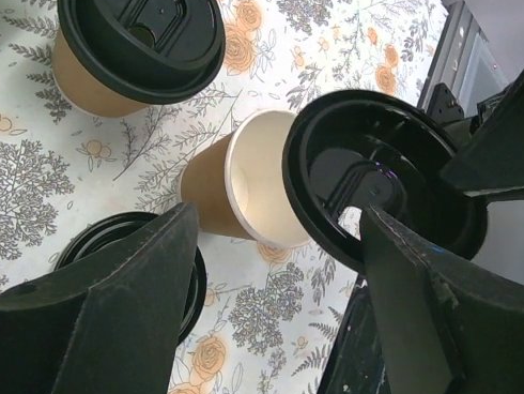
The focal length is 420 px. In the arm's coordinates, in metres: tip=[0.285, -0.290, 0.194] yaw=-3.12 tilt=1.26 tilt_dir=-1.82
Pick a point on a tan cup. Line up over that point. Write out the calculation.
Tan cup: pixel (80, 87)
Going straight down, the gripper lands at: (278, 214)
Gap right in the picture ≈ -0.045 m
Gap up in the picture ≈ 0.082 m
Picture right, in the arm's axes = (cos(yaw), sin(yaw)) = (cos(-3.12), sin(-3.12)) = (-1.000, -0.022)
Picture up, in the arm's axes = (-sin(yaw), cos(yaw)) = (0.022, -1.000)
Move = gap right × picture right + gap up × picture up = -0.045 × (-1.000, -0.022) + 0.082 × (0.022, -1.000) = (0.047, -0.081) m
Target = tip + move = (0.285, -0.290) + (0.047, -0.081) = (0.332, -0.371) m
Length of the move = √(0.047² + (-0.081)²) = 0.094 m
Lined up before the move (within 0.02 m)? 0.094 ≥ 0.02, so no
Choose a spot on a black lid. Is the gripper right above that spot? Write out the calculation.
Black lid: pixel (139, 15)
Going straight down, the gripper lands at: (278, 214)
Gap right in the picture ≈ -0.035 m
Gap up in the picture ≈ 0.103 m
Picture right, in the arm's axes = (cos(yaw), sin(yaw)) = (cos(-3.12), sin(-3.12)) = (-1.000, -0.022)
Picture up, in the arm's axes = (-sin(yaw), cos(yaw)) = (0.022, -1.000)
Move = gap right × picture right + gap up × picture up = -0.035 × (-1.000, -0.022) + 0.103 × (0.022, -1.000) = (0.037, -0.102) m
Target = tip + move = (0.285, -0.290) + (0.037, -0.102) = (0.322, -0.392) m
Length of the move = √(0.037² + (-0.102)²) = 0.109 m
Lined up (within 0.02 m)? 0.109 ≥ 0.02, so no
